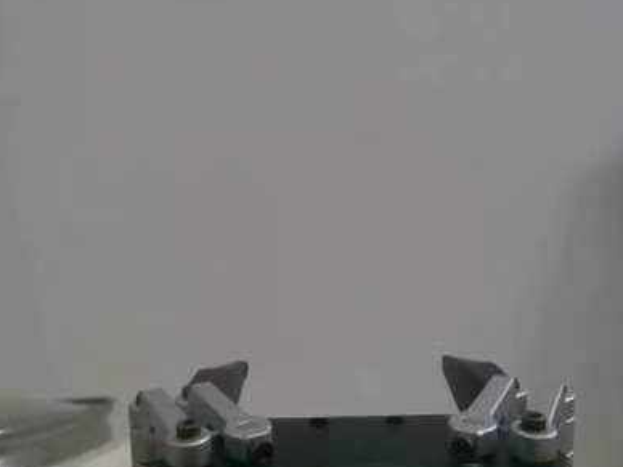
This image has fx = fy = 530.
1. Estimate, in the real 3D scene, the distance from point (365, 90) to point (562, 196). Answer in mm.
285 mm
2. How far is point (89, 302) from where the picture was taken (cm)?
60.5 cm
